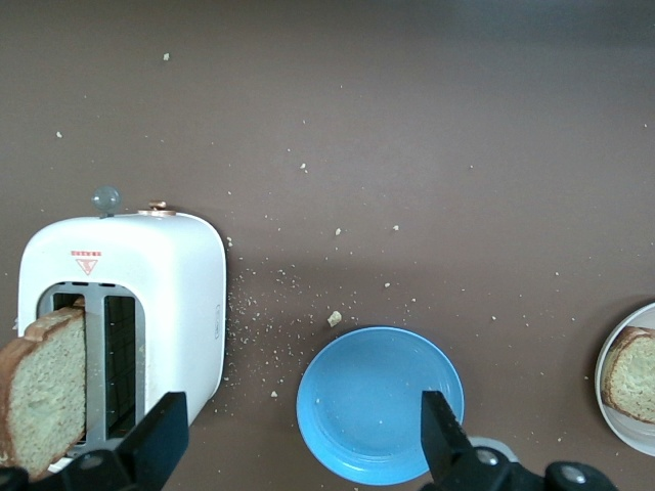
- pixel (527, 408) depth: 0.49 m
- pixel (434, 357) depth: 0.47 m
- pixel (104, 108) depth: 0.45 m
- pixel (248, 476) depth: 0.50 m
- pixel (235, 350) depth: 0.48 m
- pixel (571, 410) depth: 0.49 m
